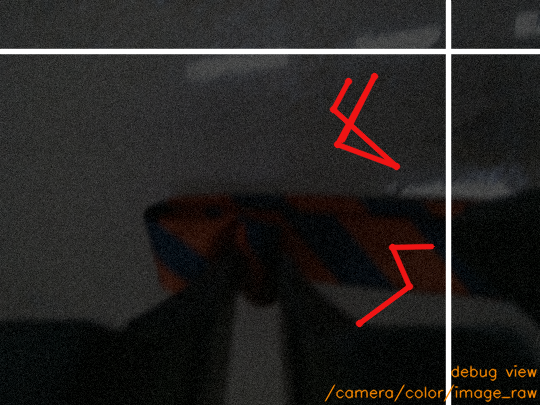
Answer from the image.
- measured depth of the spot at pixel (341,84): 13.7 centimeters
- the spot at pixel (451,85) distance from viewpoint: 12.8 centimeters
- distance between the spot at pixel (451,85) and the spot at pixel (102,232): 19.2 centimeters
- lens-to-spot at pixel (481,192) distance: 13.9 centimeters
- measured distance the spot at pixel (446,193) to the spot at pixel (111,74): 16.5 centimeters
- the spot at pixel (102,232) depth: 19.1 centimeters
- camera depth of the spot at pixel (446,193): 14.2 centimeters
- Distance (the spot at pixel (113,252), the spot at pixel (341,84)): 15.8 centimeters
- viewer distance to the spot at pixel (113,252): 19.4 centimeters
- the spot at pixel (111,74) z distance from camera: 15.8 centimeters
